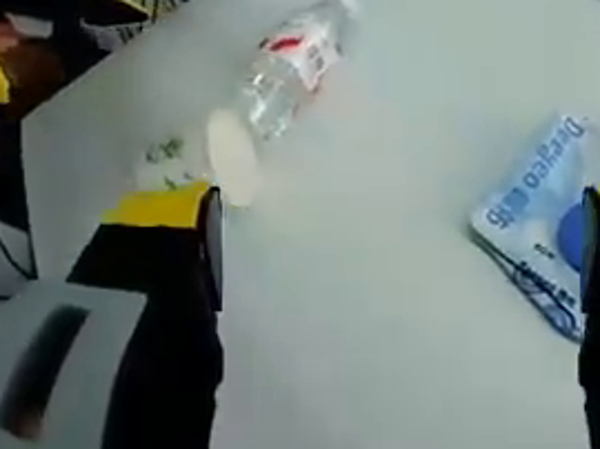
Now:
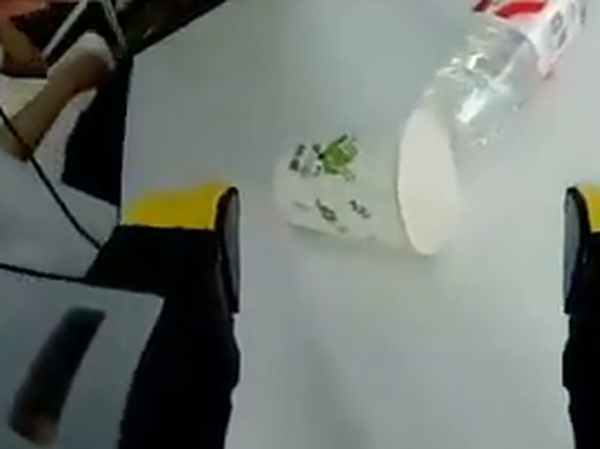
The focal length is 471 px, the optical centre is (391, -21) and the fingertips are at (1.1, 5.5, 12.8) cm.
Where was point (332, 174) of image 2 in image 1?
[171, 158]
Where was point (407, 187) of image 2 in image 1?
[216, 158]
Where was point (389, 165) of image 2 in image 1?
[202, 146]
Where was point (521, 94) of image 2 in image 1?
[293, 101]
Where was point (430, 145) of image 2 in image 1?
[233, 136]
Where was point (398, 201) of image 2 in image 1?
[211, 167]
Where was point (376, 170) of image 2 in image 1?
[197, 149]
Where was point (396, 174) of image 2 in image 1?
[207, 151]
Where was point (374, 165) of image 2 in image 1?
[194, 148]
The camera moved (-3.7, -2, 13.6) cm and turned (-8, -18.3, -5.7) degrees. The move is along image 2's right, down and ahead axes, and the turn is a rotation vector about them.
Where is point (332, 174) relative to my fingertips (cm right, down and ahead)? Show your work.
In image 1: (171, 158)
Lens distortion: too large to triangulate
Depth by eye ~ 20.8 cm
Right of the camera ~ -2.8 cm
Down from the camera ~ 9.2 cm
From the fingertips = (right, down, depth) - fingertips = (-2.8, 9.2, 20.8) - (1.1, 5.5, 12.8) = (-3.9, 3.7, 8.0) cm
Between the fingers? no
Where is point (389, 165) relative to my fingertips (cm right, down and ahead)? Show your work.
In image 1: (202, 146)
Lens distortion: too large to triangulate
Depth by eye ~ 19.6 cm
Right of the camera ~ -0.1 cm
Down from the camera ~ 8.2 cm
From the fingertips = (right, down, depth) - fingertips = (-0.1, 8.2, 19.6) - (1.1, 5.5, 12.8) = (-1.2, 2.7, 6.8) cm
Between the fingers? no
